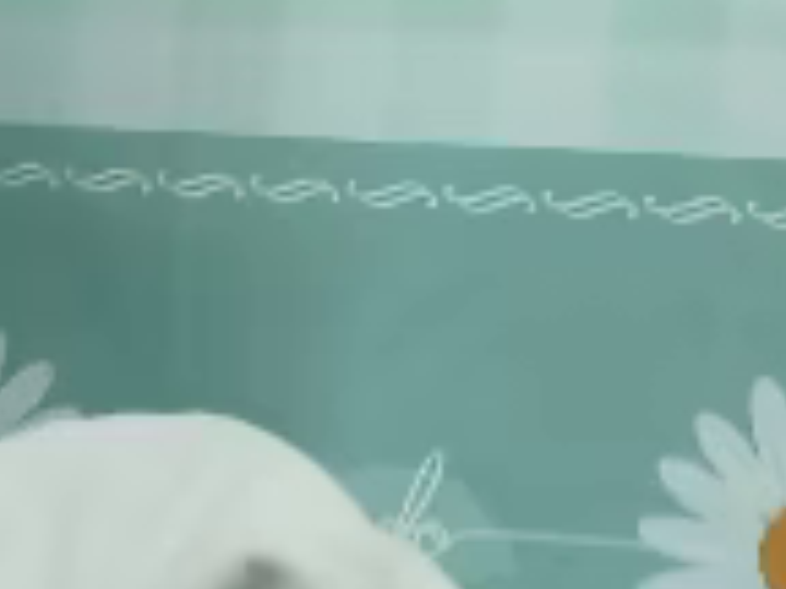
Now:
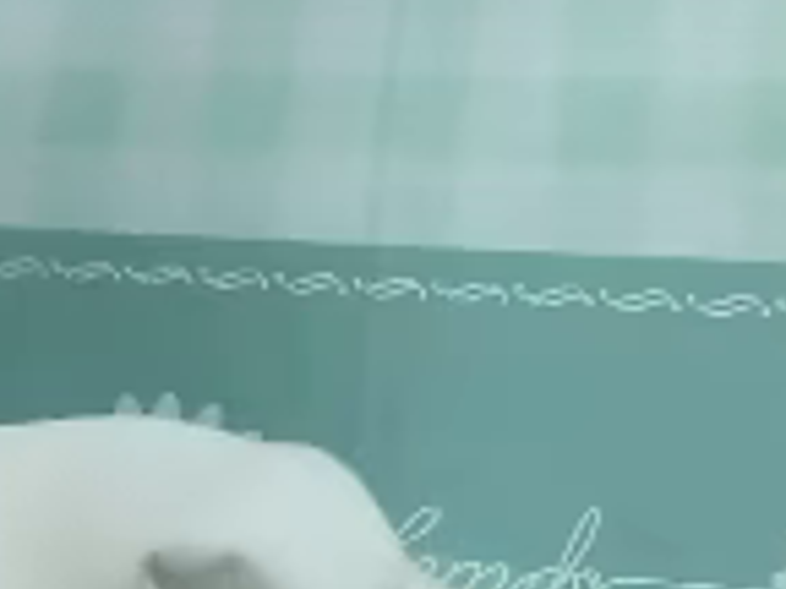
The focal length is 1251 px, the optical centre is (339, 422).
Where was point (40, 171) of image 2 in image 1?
out of view
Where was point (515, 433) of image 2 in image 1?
[346, 360]
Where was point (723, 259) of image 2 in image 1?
[585, 151]
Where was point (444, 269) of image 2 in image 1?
[265, 163]
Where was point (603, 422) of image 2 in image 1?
[446, 346]
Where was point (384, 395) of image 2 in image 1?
[192, 315]
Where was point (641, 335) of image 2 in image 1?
[491, 242]
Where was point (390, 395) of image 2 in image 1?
[198, 315]
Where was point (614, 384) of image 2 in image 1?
[459, 301]
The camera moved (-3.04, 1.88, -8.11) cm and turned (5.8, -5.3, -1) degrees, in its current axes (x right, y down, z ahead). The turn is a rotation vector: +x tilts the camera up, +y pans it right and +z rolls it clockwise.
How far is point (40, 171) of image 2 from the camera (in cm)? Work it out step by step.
Same point in image 1: out of view, so can't triangulate
Depth ≈ 59.2 cm
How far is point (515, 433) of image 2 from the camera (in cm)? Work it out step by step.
Same point in image 1: (346, 360)
Lens distortion: small
With the camera's turn undone = (346, 360) rotated by (-5.8, 5.3, 1) degrees = (462, 488)
Parallax in y = 488 - 433 = 55 px
Pixels from centre = 488 - 422 = 66 px
Depth = (focal length * move down - pixels from centre * move ahead) / parallax = (1251 * 1.88 - 66 * (-8.11)) / 55 = (2351.88 - (-535.26)) / 55 = 2887.14 / 55 = 52.5 cm
